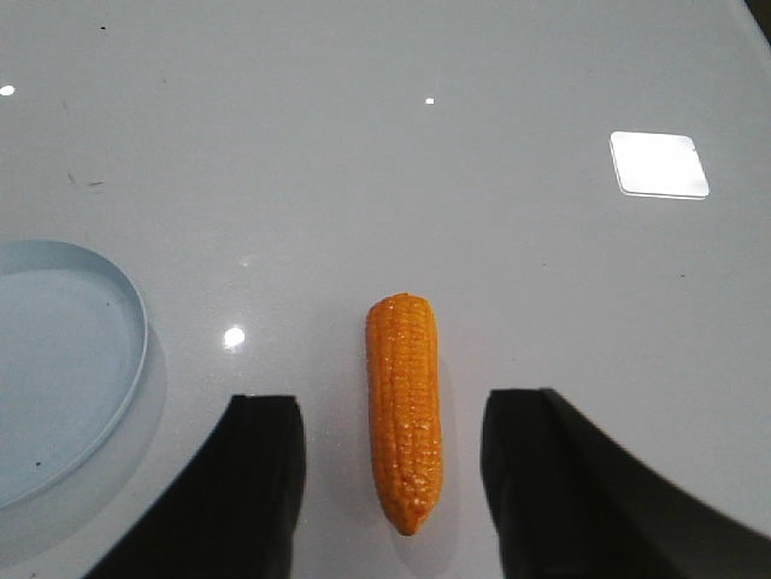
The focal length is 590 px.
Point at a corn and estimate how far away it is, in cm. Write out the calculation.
Position in the image: (405, 431)
Endpoints: (399, 295), (410, 534)
Span in the image = sqrt((410 - 399)**2 + (534 - 295)**2) = 239 px
Actual span ~ 13.4 cm
Distance from the camera = focal length * actual span / span in the image = 590 * 13.4 / 239 = 33.1 cm
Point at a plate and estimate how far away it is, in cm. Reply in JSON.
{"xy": [74, 320], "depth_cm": 39.3}
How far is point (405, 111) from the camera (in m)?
0.531
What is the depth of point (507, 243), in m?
0.444
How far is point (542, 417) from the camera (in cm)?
10.7
